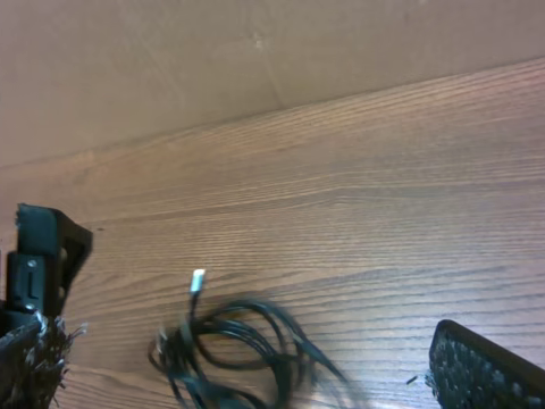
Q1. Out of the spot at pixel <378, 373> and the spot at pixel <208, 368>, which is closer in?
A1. the spot at pixel <378, 373>

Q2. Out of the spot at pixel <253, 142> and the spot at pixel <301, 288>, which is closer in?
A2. the spot at pixel <301, 288>

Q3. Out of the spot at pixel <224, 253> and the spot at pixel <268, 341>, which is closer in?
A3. the spot at pixel <268, 341>

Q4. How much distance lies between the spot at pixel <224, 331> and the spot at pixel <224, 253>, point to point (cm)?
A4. 9 cm

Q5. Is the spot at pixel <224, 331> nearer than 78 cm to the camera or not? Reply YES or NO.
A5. YES

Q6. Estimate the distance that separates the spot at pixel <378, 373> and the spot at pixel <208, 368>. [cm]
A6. 17 cm

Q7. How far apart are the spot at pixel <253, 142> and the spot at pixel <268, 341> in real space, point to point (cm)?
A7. 28 cm

